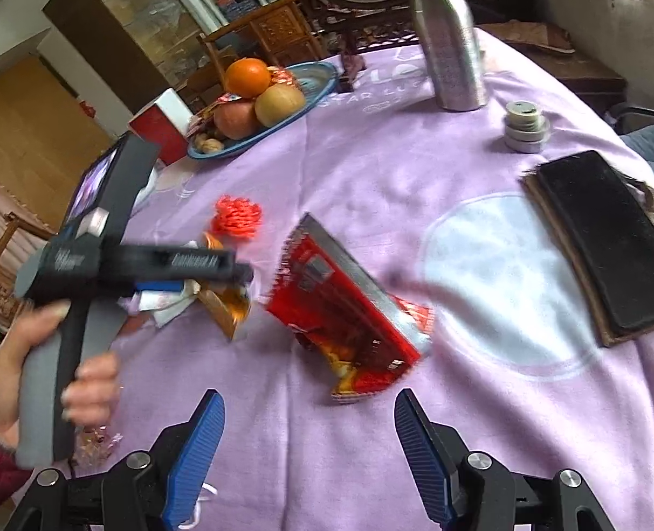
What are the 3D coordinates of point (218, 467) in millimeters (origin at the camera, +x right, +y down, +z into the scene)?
(-81, 148, 204)

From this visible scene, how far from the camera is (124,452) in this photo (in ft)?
0.80

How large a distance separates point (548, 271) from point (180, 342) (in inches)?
12.91

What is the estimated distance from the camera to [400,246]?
0.867ft

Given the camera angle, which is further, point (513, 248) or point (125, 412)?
point (125, 412)

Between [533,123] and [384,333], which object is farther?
[533,123]

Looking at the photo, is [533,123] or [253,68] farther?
[253,68]

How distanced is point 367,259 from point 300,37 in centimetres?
113.0

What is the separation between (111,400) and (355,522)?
0.17 metres

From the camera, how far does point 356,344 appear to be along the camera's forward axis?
20.4cm

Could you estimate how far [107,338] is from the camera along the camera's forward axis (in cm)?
17.3

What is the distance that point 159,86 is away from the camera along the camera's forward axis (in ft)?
6.47

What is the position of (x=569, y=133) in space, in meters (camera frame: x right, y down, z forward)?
(0.251, -0.149, 0.260)

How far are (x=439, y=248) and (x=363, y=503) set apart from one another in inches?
7.44

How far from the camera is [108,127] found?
6.971 ft

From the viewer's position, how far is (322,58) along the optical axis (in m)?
1.08

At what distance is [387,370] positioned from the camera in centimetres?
19.0

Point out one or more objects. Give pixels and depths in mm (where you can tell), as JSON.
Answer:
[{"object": "table", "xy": [363, 483], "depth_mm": 164}, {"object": "steel bottle", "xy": [445, 35]}, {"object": "wallet", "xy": [611, 245]}, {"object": "red snack wrapper", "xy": [347, 315], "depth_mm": 204}, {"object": "fruit tray", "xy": [309, 85], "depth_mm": 565}]
